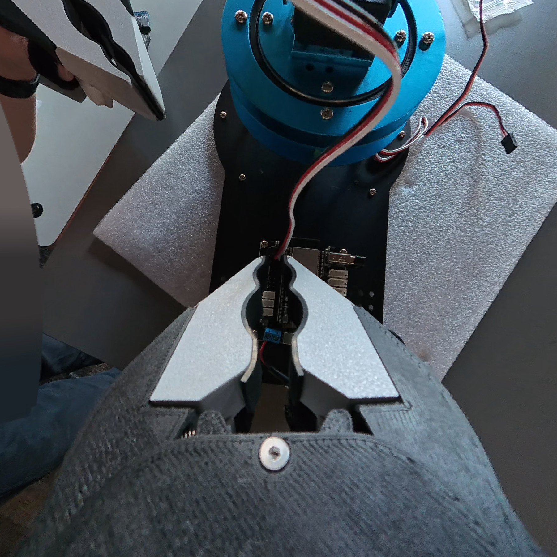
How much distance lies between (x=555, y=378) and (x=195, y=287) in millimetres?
286

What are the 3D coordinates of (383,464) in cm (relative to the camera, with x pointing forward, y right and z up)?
(4.8, 2.0, -3.6)

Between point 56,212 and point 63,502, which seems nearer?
point 63,502

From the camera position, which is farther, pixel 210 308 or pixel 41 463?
pixel 41 463

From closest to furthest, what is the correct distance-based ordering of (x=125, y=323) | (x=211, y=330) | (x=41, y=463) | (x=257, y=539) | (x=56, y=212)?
(x=257, y=539) < (x=211, y=330) < (x=125, y=323) < (x=41, y=463) < (x=56, y=212)

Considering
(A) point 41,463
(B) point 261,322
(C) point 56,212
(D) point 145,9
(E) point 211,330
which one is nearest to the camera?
(E) point 211,330

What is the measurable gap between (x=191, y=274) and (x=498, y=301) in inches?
9.60

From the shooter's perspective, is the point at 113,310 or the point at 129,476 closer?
the point at 129,476

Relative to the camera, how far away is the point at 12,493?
43.0 centimetres

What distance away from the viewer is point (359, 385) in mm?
67

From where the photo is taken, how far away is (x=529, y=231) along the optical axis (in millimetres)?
203

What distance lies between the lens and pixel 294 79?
13.1 centimetres

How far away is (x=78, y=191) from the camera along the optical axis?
1.821 feet

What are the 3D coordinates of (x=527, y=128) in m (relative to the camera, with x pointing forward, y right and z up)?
(0.217, 0.215, 0.130)

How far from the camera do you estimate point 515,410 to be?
188mm

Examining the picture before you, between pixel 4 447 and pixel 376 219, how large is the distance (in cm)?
64.6

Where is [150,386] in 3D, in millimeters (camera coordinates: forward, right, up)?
(67, -35, -29)

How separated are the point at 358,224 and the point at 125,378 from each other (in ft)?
0.582

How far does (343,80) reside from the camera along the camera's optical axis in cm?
13.1

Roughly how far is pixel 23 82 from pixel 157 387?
0.332 metres

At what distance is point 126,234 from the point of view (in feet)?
0.639

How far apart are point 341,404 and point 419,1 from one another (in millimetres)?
208

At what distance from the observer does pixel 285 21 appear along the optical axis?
5.31 inches
